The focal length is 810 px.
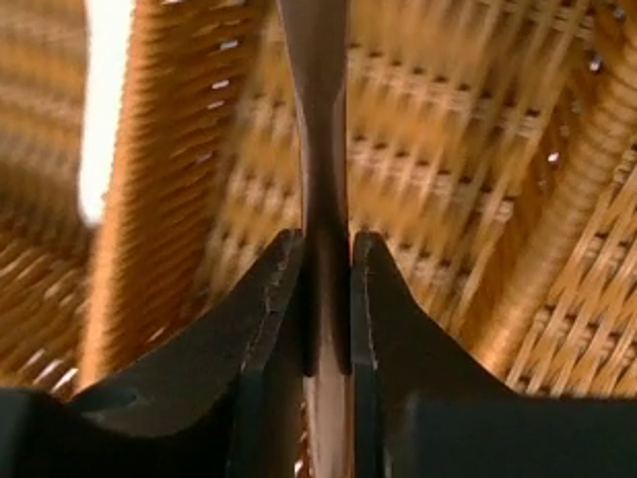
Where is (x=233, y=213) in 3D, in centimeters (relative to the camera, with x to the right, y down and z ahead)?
(-2.4, -0.8, 23.5)

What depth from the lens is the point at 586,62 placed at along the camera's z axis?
17.2cm

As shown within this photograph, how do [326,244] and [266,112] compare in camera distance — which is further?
[266,112]

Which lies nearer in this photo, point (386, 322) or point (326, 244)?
point (386, 322)

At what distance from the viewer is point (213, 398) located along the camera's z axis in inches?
3.01

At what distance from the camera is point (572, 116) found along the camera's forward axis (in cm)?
15.8

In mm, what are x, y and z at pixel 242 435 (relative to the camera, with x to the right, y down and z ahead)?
(-6, 14, 62)

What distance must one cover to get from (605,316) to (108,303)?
4.79 inches

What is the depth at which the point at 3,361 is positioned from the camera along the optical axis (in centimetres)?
22.7

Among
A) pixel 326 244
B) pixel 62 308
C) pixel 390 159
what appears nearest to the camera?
pixel 326 244

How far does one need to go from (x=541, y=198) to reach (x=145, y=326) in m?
0.12

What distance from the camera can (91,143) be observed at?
22.9 centimetres

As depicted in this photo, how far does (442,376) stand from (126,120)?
10.5 centimetres

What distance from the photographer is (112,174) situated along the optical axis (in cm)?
17.5

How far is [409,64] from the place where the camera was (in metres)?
0.19

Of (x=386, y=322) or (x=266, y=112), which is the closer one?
(x=386, y=322)

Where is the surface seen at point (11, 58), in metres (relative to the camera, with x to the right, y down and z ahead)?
(-0.091, -0.054, 0.239)

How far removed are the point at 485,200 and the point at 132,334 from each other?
97 millimetres

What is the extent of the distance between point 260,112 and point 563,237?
10.1 cm

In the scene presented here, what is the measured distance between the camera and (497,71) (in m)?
0.19

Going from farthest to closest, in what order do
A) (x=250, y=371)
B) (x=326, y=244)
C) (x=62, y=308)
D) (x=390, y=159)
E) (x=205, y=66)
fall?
(x=62, y=308) → (x=390, y=159) → (x=205, y=66) → (x=326, y=244) → (x=250, y=371)

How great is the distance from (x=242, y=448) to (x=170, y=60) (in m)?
0.12

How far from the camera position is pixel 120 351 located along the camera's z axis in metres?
0.21
